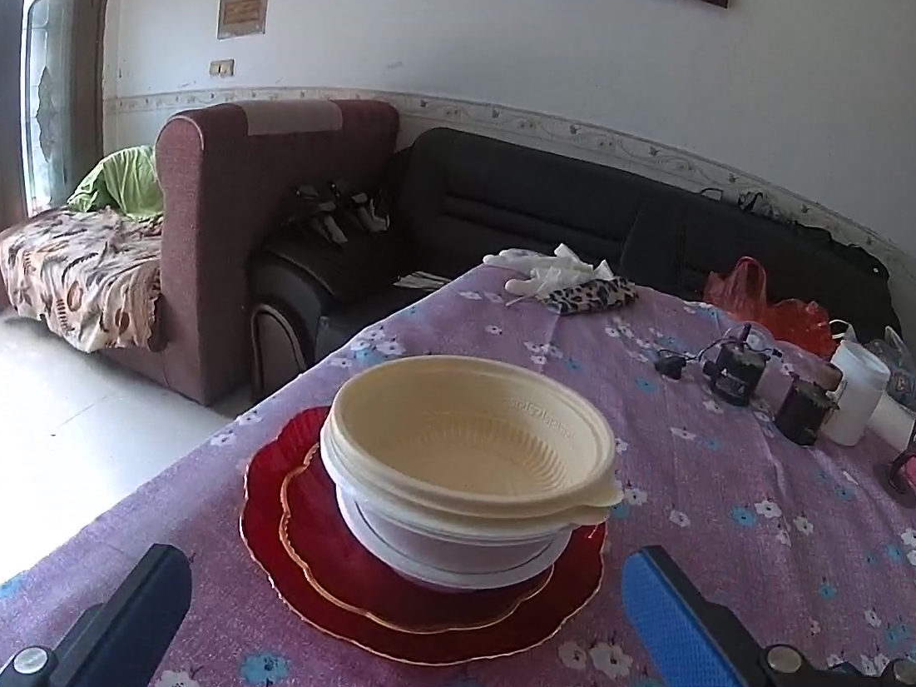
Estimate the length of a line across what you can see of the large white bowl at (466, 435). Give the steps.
Physical size ≈ 14.5 cm
Opposite edges: (325, 422), (614, 450)
Apparent size = sqrt((614 - 325)^2 + (450 - 422)^2) = 290 px
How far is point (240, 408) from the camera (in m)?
1.617
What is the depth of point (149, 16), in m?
2.039
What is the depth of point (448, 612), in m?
0.240
